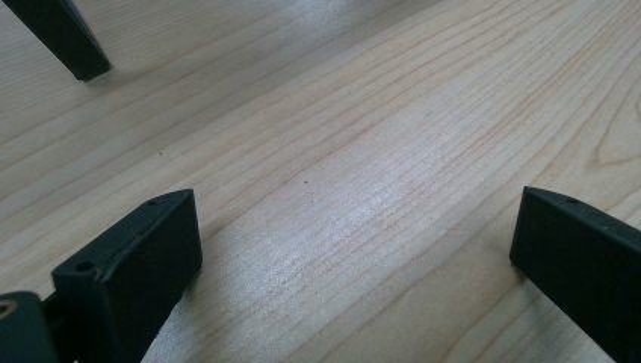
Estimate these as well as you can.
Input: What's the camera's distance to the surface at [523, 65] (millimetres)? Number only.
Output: 144
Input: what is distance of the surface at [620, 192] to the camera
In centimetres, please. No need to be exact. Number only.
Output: 12
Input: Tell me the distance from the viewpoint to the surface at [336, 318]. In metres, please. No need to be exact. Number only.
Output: 0.10
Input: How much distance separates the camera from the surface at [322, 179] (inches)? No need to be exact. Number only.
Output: 5
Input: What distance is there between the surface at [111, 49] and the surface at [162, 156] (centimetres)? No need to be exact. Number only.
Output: 7
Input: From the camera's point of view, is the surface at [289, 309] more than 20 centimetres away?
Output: no
